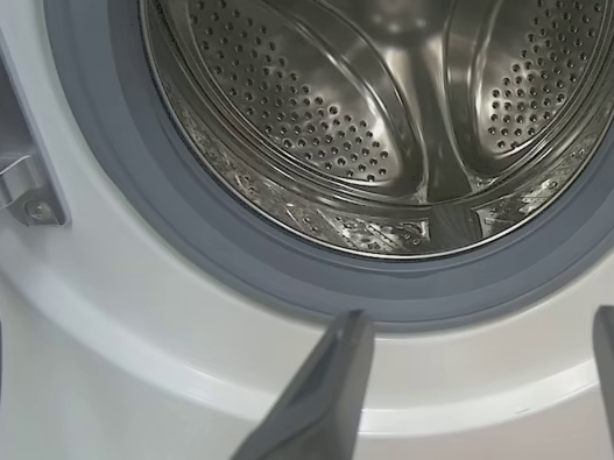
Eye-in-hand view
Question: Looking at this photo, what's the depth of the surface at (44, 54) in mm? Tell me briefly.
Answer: That's 304 mm.

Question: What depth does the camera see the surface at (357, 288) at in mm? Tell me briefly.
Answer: I'd estimate 371 mm.

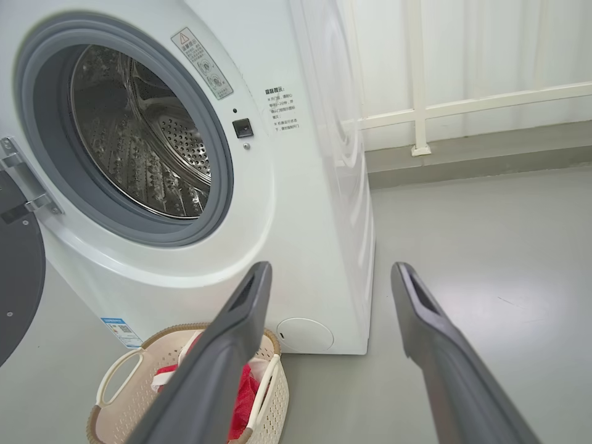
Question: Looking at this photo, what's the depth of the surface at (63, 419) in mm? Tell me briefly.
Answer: That's 644 mm.

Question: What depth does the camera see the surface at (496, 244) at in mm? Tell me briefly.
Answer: I'd estimate 705 mm.

